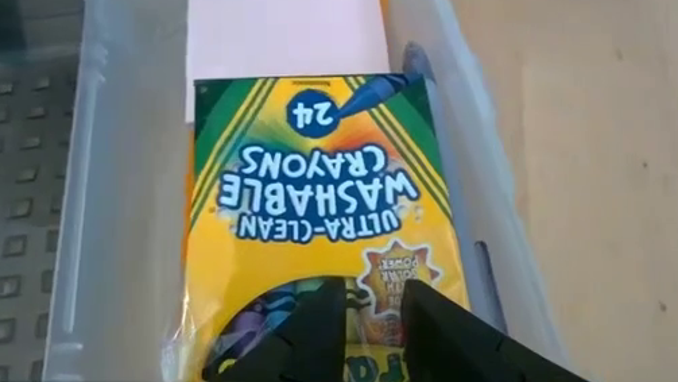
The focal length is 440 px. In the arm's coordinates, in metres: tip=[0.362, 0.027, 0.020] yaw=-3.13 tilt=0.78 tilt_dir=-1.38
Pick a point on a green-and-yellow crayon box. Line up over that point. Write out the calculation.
Green-and-yellow crayon box: at (320, 211)
Going straight down, the gripper lands at: (375, 303)
Offset right in the picture ≈ -0.012 m
Offset up in the picture ≈ 0.020 m
Picture right, in the arm's axes = (cos(yaw), sin(yaw)) = (cos(-3.13), sin(-3.13)) = (-1.000, -0.012)
Picture up, in the arm's axes = (-sin(yaw), cos(yaw)) = (0.012, -1.000)
Move = offset right × picture right + offset up × picture up = -0.012 × (-1.000, -0.012) + 0.020 × (0.012, -1.000) = (0.012, -0.020) m
Target = tip + move = (0.362, 0.027) + (0.012, -0.020) = (0.374, 0.007) m
Length of the move = √(0.012² + (-0.020)²) = 0.023 m
Lined up before moving (within 0.02 m)? 0.023 ≥ 0.02, so no
